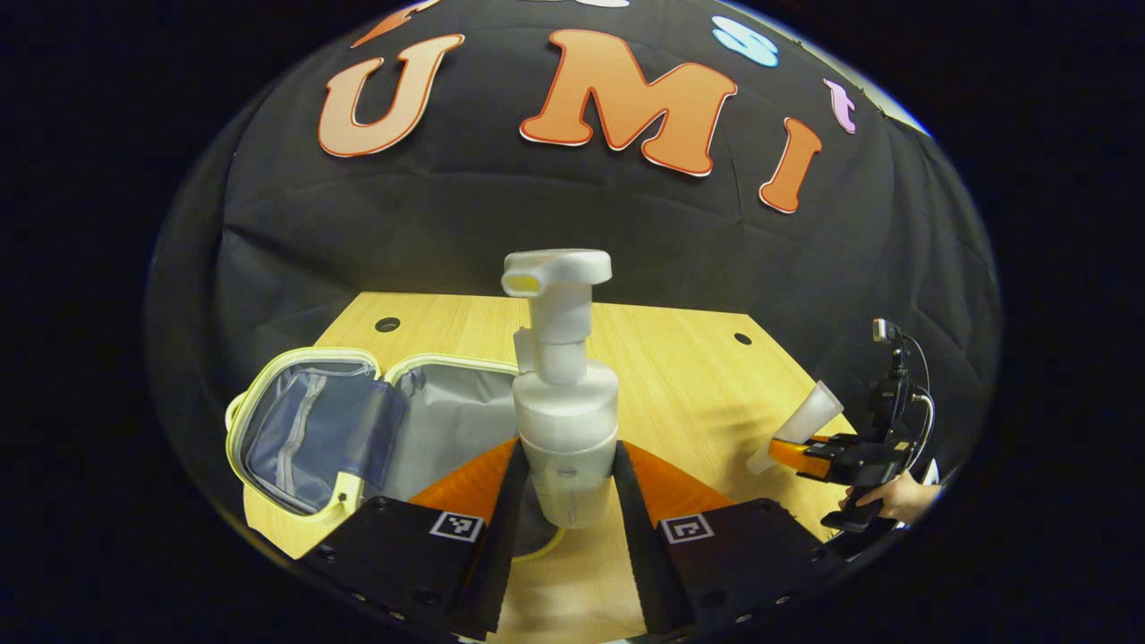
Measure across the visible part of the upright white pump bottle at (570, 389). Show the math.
Actual size ≈ 4.1 cm
Opposite edges: (513, 393), (618, 386)
Apparent size = sqrt((618 - 513)^2 + (393 - 386)^2) = 105 px
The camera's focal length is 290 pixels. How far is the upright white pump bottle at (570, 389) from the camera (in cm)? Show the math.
Distance = focal length * actual size / apparent size = 290 * 4.1 / 105 = 11.3 cm
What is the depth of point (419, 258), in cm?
56.6
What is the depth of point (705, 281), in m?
0.665
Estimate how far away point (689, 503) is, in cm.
7.9
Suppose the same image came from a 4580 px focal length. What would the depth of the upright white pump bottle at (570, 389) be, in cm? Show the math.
Distance = focal length * actual size / apparent size = 4580 * 4.1 / 105 = 178.8 cm
